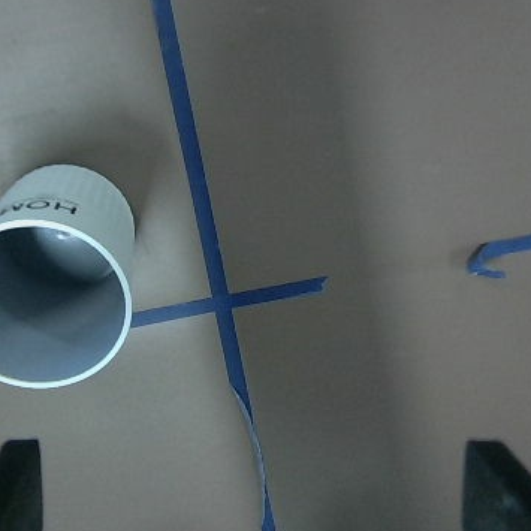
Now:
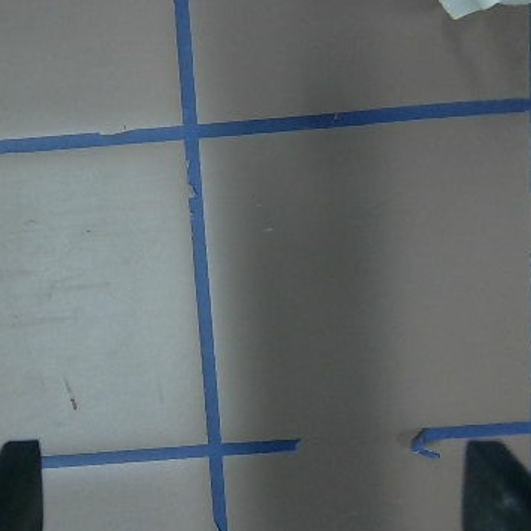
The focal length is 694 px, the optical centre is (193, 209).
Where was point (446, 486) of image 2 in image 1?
[510, 310]
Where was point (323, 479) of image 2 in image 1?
[359, 321]
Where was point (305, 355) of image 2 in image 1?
[326, 171]
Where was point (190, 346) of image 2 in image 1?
[175, 178]
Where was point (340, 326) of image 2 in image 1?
[368, 128]
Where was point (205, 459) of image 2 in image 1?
[211, 315]
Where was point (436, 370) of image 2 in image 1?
[494, 169]
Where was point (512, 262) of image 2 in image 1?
out of view
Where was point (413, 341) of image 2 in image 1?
[464, 136]
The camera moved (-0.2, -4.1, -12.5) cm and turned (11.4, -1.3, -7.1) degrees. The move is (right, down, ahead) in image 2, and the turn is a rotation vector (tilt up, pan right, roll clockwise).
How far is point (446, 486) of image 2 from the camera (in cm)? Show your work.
Same point in image 1: (510, 310)
Lens distortion: small
Without the rotation = (510, 310) rotated by (-11.4, 1.3, 7.1) degrees = (523, 502)
Parallax in x = 523 - 446 = 77 px
Pixels from centre = 523 - 193 = 330 px
Depth = (focal length * move right - pixels from centre * move ahead) / parallax = (694 * (-0.2) - 330 * (-12.5)) / 77 = (-138.8 - (-4125)) / 77 = 3986.2 / 77 = 51.8 cm
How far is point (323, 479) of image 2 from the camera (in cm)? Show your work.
Same point in image 1: (359, 321)
Lens distortion: small
Without the rotation = (359, 321) rotated by (-11.4, 1.3, 7.1) degrees = (361, 493)
Parallax in x = 361 - 323 = 38 px
Pixels from centre = 361 - 193 = 168 px
Depth = (focal length * move right - pixels from centre * move ahead) / parallax = (694 * (-0.2) - 168 * (-12.5)) / 38 = (-138.8 - (-2100)) / 38 = 1961.2 / 38 = 51.6 cm
